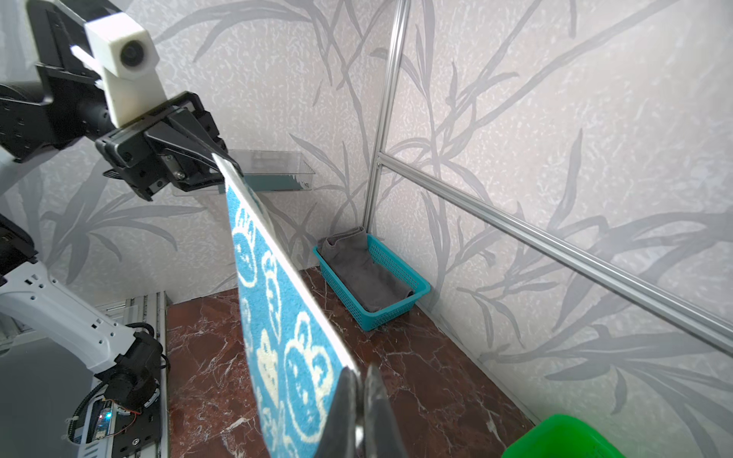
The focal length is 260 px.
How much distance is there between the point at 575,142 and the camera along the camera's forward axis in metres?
0.51

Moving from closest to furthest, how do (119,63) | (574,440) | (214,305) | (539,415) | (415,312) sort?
1. (119,63)
2. (574,440)
3. (539,415)
4. (214,305)
5. (415,312)

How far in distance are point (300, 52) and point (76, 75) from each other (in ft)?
1.86

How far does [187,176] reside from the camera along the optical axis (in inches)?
10.52

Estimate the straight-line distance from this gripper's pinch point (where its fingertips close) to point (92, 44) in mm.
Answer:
271

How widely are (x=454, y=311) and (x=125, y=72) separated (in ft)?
2.83

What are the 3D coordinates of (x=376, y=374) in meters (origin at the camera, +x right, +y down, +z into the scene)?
(0.007, 0.045, 0.086)

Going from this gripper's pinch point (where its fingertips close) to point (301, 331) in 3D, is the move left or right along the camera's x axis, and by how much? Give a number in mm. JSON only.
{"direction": "left", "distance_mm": 23}

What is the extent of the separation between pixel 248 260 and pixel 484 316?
741 millimetres

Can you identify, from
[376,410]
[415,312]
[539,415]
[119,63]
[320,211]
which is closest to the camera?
[376,410]

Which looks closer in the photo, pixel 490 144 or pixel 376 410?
pixel 376 410

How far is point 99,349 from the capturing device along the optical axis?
17.29 inches

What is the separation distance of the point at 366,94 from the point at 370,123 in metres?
0.09

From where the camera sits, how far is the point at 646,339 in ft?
1.54

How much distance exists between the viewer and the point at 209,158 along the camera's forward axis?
24.0 cm

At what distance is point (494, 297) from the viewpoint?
69.8 cm

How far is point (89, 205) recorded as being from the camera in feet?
2.01

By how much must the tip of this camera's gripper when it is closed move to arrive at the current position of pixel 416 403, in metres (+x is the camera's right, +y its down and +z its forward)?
(0.143, 0.335, 0.523)

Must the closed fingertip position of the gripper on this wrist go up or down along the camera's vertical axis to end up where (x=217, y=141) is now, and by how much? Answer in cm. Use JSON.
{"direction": "up", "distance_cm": 14.8}

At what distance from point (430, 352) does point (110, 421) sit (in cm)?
72.8

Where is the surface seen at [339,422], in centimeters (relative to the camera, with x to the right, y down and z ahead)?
(-0.4, 4.7, 6.8)

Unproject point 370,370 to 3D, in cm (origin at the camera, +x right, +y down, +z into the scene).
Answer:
(0.4, 4.5, 9.0)

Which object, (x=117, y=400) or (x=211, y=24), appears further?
(x=211, y=24)

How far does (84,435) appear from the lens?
0.48m

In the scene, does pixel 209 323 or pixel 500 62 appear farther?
pixel 209 323

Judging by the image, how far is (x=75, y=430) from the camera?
0.48 meters

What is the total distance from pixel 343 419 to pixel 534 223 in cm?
66.6
